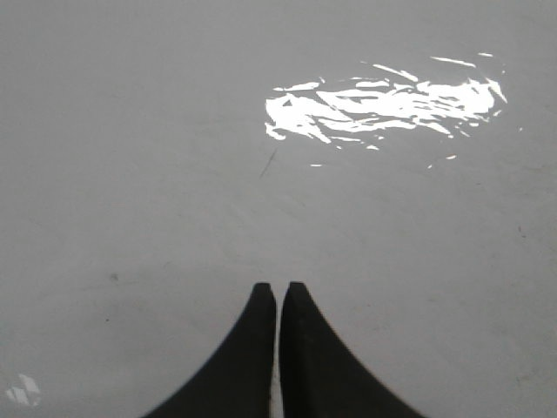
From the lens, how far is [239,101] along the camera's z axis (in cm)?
21.9

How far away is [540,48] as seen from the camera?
0.770 ft

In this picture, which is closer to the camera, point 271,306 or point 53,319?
point 271,306

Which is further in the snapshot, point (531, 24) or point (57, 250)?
point (531, 24)

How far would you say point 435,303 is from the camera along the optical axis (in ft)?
0.609

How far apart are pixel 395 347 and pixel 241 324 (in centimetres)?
11.2

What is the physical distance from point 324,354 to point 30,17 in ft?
0.790

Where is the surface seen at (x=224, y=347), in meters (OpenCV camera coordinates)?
(-0.010, 0.029, 0.081)

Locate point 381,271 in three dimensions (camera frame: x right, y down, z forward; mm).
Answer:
(46, 35, 191)

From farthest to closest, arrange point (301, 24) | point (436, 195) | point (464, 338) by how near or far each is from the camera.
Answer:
point (301, 24) > point (436, 195) > point (464, 338)

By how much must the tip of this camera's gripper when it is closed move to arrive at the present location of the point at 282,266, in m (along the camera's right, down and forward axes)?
(0.002, 0.001, 0.074)

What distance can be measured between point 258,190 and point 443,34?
135 millimetres

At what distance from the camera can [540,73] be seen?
0.230 m

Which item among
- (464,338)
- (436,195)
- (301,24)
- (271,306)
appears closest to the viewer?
(271,306)

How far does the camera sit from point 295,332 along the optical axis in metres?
0.087

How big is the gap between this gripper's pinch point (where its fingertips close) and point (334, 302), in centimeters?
7.5

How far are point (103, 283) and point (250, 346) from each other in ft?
0.418

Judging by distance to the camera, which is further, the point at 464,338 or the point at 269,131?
the point at 269,131

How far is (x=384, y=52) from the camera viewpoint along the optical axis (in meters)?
0.232

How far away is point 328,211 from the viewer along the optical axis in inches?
7.91

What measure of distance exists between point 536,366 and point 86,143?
22.2cm

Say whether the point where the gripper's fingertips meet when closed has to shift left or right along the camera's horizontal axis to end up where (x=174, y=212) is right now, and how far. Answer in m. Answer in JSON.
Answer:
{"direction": "left", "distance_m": 0.048}

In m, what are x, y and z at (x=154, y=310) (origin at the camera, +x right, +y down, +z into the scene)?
(-0.053, 0.050, 0.183)

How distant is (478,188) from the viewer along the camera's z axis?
0.208 m

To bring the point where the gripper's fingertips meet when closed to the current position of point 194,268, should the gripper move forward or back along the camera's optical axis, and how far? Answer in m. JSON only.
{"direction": "forward", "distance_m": 0.073}

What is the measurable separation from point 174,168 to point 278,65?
7.7cm

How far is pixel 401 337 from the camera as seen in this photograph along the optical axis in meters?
0.180
